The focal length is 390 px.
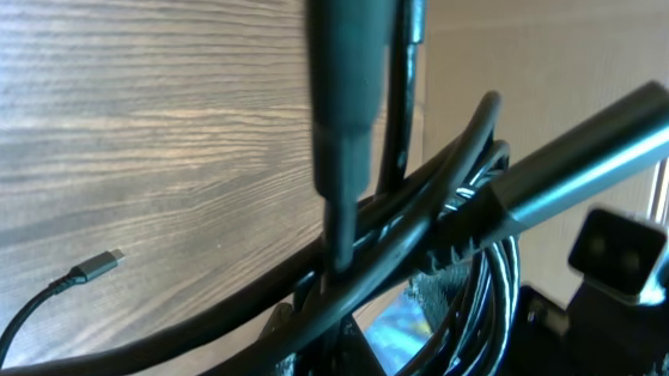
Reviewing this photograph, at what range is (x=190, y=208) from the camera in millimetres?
369

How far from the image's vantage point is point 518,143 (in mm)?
800

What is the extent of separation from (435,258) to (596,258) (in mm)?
172

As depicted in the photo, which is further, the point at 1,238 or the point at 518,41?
the point at 518,41

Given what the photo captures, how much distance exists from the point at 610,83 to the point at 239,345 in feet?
2.457

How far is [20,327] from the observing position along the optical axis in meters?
0.258

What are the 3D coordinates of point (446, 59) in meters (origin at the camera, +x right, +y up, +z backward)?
(0.241, 0.277, -0.843)

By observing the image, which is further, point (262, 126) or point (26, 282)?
point (262, 126)

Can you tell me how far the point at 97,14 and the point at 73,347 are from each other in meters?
0.252

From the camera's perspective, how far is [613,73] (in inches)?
27.46

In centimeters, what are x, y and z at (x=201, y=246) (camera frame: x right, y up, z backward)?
(-13.3, -5.8, -38.6)

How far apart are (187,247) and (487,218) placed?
1.101ft

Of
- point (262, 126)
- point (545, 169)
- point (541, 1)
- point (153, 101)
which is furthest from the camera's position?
point (541, 1)

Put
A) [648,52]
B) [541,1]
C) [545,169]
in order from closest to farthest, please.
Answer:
[545,169]
[648,52]
[541,1]

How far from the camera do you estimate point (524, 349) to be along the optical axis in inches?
9.03

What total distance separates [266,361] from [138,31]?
1.049ft

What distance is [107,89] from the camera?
28.9 cm

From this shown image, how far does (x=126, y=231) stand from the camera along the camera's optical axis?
0.316 m

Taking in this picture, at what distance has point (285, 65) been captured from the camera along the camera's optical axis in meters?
0.462

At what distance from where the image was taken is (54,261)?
0.271 metres

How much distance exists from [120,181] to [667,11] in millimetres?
838

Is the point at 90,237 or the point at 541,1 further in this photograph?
the point at 541,1

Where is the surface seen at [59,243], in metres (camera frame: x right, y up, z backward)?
(-0.199, -0.040, -0.272)
